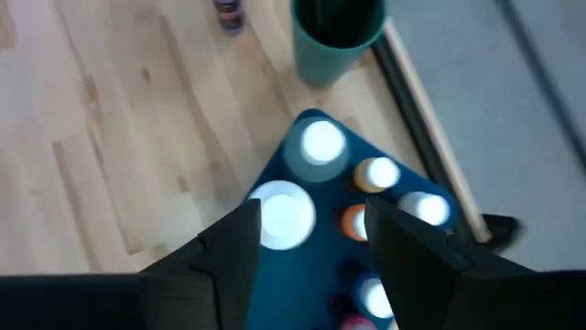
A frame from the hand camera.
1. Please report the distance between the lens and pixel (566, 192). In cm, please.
126 cm
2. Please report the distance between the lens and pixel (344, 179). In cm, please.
36 cm
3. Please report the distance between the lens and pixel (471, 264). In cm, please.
6 cm
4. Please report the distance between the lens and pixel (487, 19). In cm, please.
135 cm
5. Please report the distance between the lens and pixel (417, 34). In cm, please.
132 cm
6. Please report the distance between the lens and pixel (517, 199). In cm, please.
125 cm
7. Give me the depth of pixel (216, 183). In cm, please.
35 cm
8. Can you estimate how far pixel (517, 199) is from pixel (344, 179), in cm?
126 cm
